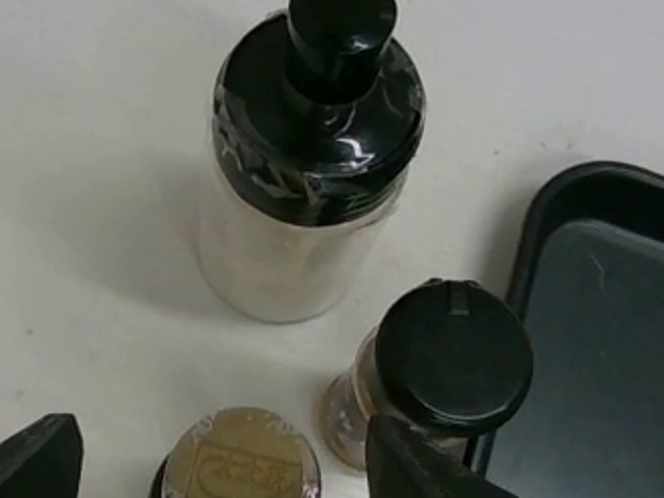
Q1. Give me the depth of the small dark-capped jar at column 445, row 365.
a) 112 mm
b) 63 mm
c) 35 mm
d) 199 mm
A1. d) 199 mm

Q2. Give me the depth of the spot at column 527, row 158.
a) 166 mm
b) 354 mm
A2. b) 354 mm

Q3. Give me the depth of the spot at column 467, row 378.
a) 47 mm
b) 409 mm
c) 97 mm
d) 199 mm
A3. d) 199 mm

Q4. Give me the depth of the spot at column 426, row 355.
a) 294 mm
b) 200 mm
A4. b) 200 mm

Q5. Give me the depth of the spot at column 640, row 162.
a) 101 mm
b) 364 mm
c) 191 mm
A5. b) 364 mm

Q6. Give me the depth of the spot at column 225, row 317.
a) 302 mm
b) 557 mm
A6. a) 302 mm

